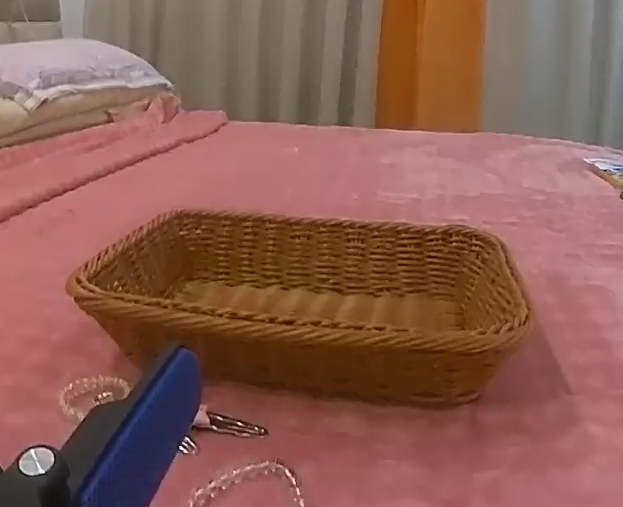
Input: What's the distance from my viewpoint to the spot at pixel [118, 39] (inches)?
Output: 84.3 inches
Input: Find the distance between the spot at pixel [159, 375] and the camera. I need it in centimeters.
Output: 10.3 centimeters
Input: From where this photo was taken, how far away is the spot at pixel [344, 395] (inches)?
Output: 12.2 inches
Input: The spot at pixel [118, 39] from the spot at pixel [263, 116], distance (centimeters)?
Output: 78.9 centimeters
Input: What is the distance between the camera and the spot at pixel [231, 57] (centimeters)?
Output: 207.6 centimeters
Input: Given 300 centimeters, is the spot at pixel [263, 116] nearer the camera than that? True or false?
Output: true
